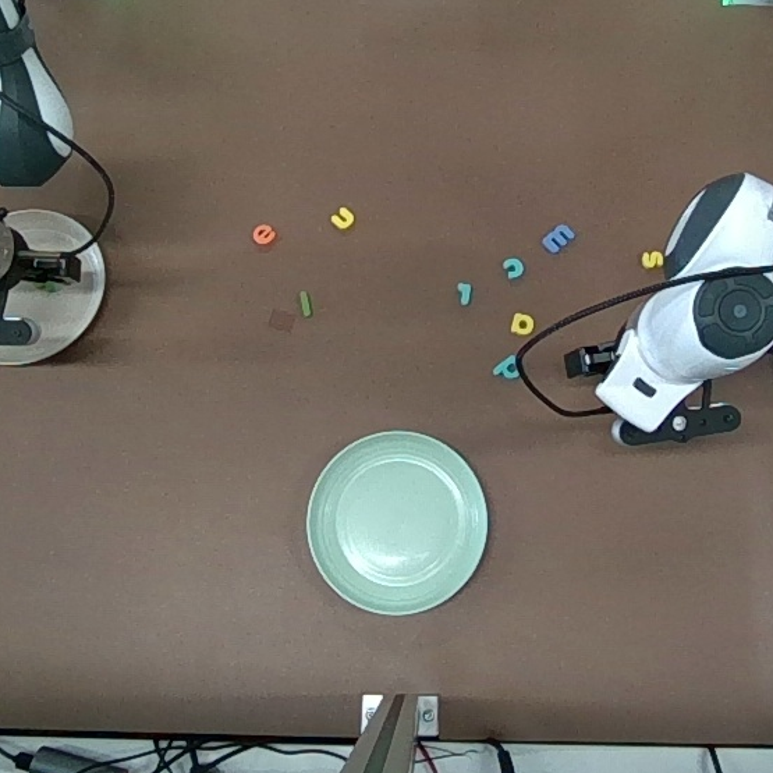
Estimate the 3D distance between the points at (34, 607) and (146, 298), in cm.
37.0
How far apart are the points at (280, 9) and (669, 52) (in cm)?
53.7
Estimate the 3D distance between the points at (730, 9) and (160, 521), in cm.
99.8
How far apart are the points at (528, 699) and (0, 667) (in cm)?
56.9
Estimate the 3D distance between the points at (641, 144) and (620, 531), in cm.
49.8
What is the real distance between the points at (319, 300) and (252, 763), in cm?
51.8
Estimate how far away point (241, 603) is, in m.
1.002
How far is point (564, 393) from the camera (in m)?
1.080
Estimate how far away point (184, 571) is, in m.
1.014
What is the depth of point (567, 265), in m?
1.137
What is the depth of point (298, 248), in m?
1.141
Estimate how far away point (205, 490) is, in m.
1.042
